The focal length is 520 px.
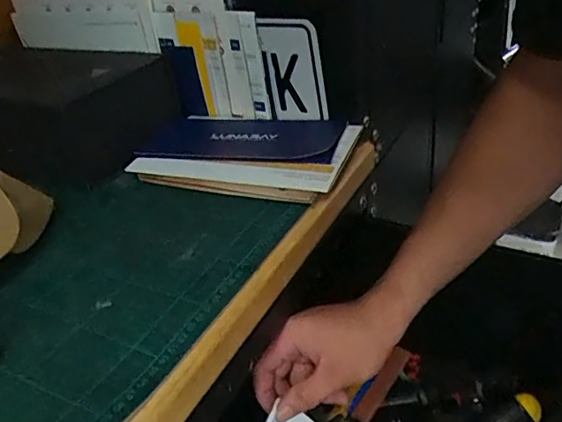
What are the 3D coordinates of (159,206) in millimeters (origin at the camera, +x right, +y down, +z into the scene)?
(-113, -5, 478)

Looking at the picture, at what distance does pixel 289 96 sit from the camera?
0.567m

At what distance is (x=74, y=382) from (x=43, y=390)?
18mm

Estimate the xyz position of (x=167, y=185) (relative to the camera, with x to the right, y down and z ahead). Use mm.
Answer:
(-112, -25, 506)

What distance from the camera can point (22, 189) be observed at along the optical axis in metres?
0.438

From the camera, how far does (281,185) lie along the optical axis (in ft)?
1.533

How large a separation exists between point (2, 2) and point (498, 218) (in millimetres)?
623

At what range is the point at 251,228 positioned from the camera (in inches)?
17.28

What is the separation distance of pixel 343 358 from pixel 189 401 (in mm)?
141

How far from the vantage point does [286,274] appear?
417 millimetres

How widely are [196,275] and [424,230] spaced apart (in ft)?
0.635

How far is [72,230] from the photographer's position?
44.4 centimetres

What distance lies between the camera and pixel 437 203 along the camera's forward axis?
1.428 ft

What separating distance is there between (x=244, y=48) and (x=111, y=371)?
361mm

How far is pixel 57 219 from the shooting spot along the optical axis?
457 mm

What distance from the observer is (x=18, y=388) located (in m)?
0.317

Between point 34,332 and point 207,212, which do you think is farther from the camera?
point 207,212

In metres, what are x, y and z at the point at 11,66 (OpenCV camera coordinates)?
(-0.350, -0.187, 0.669)

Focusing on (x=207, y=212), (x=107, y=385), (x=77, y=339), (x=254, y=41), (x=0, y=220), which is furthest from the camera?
(x=254, y=41)

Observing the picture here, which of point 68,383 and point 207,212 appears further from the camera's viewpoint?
point 207,212

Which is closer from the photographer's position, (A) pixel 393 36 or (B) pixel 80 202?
(B) pixel 80 202

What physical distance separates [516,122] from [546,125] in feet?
0.074

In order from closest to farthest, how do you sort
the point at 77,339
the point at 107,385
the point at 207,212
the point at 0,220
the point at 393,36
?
the point at 107,385 → the point at 77,339 → the point at 0,220 → the point at 207,212 → the point at 393,36
